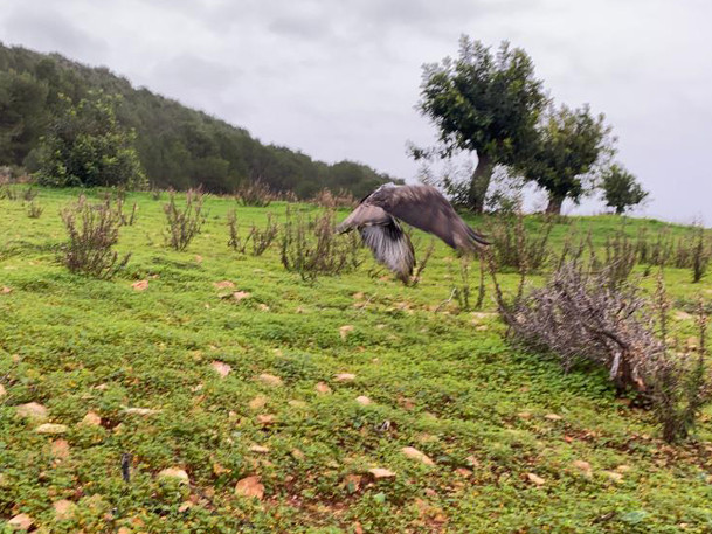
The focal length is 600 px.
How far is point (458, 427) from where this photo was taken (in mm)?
3600

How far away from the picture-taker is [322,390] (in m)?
3.96

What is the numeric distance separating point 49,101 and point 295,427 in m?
46.5

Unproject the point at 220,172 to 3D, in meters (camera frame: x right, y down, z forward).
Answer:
(-10.62, -7.41, 46.71)

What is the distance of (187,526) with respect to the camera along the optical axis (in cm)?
250

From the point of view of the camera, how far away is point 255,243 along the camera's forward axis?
9020 millimetres

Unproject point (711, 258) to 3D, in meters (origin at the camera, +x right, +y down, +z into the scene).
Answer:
(6.58, -0.15, 11.17)

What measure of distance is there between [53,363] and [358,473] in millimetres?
2091

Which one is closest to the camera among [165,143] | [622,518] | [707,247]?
[622,518]

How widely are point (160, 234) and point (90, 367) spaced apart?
6.26 metres

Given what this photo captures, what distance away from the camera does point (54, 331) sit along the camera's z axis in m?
4.21

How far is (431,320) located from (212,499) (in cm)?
324

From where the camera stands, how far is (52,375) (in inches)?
140

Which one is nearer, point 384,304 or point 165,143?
point 384,304

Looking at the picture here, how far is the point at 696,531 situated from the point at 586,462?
2.31 feet

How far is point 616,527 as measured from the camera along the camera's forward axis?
2709 millimetres

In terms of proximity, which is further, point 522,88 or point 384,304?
point 522,88

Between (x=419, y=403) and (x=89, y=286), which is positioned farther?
(x=89, y=286)

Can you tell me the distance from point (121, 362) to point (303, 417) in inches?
51.4

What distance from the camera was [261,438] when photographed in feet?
10.6

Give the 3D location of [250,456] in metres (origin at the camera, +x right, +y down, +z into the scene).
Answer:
(-0.54, 0.97, 3.07)

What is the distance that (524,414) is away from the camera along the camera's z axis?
3.88 metres

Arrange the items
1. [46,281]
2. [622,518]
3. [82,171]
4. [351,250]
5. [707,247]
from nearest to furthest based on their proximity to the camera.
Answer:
[622,518], [46,281], [351,250], [707,247], [82,171]
